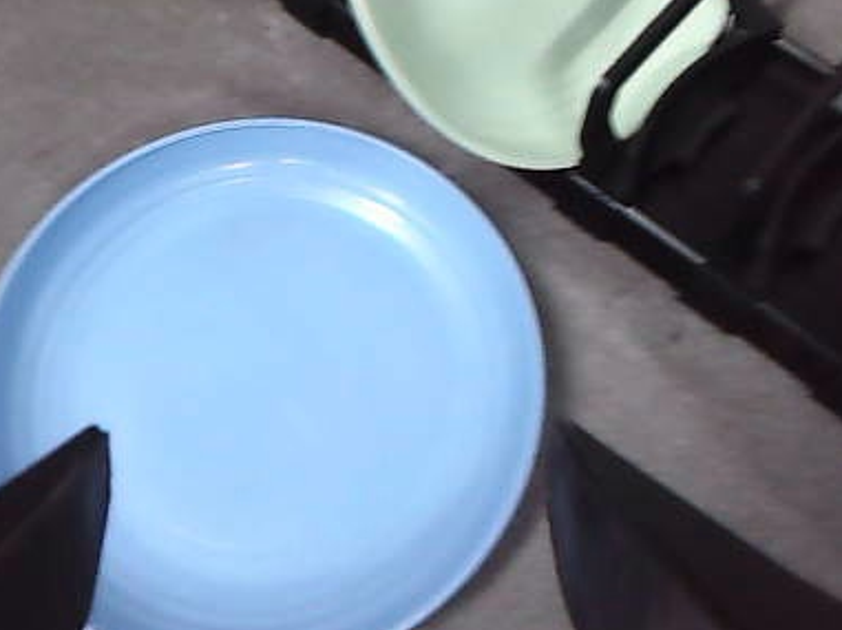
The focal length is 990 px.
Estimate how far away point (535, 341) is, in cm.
34.4
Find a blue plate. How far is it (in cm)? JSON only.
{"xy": [257, 387], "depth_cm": 36.3}
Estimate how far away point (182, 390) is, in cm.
36.4
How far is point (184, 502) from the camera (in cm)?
34.6
